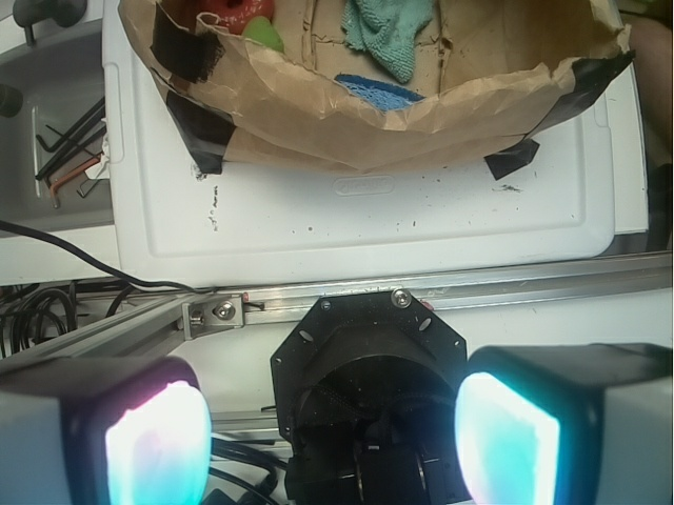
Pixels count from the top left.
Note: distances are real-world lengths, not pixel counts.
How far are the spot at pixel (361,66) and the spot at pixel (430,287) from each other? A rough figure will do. 181 millimeters.
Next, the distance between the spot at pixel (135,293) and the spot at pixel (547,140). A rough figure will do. 361 millimeters.
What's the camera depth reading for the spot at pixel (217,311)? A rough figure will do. 275 millimeters.
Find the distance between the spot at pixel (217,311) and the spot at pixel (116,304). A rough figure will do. 92 millimeters.
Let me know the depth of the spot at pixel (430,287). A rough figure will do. 273 millimeters.
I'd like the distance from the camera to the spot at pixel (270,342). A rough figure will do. 287 millimeters.
